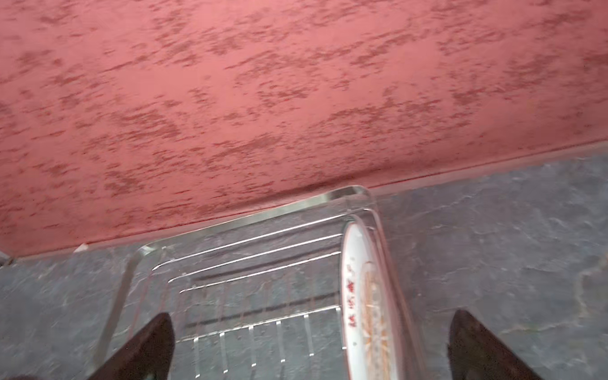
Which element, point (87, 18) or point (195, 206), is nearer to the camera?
point (87, 18)

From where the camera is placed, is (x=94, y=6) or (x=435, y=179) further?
(x=435, y=179)

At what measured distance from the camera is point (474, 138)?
41.2 centimetres

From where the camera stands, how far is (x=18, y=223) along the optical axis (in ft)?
1.947

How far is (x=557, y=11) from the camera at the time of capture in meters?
0.289

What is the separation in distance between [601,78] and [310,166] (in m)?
0.374

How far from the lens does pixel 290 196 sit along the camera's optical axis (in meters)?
0.515

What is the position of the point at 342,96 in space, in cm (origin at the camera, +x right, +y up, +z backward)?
(4.7, 10.9, -36.3)

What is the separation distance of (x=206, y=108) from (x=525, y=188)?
42.2 centimetres

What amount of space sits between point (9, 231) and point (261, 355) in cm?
59.7

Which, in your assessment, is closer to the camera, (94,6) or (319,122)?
(94,6)

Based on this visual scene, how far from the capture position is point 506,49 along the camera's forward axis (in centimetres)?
31.8

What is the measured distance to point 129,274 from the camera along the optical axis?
526 millimetres

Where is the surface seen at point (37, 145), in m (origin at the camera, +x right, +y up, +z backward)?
(-0.385, 0.063, -0.435)

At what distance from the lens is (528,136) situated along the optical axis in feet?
1.347

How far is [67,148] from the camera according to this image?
438 mm

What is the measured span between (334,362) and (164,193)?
358 millimetres

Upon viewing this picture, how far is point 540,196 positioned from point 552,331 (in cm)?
15.4

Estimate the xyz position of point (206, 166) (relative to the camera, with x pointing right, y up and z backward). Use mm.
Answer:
(-149, 36, -461)

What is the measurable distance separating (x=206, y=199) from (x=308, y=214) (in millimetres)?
182

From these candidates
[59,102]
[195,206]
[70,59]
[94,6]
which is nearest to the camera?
[94,6]

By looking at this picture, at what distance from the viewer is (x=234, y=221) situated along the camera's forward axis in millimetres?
520

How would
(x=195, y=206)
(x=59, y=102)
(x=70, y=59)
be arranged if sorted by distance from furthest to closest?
(x=195, y=206)
(x=59, y=102)
(x=70, y=59)
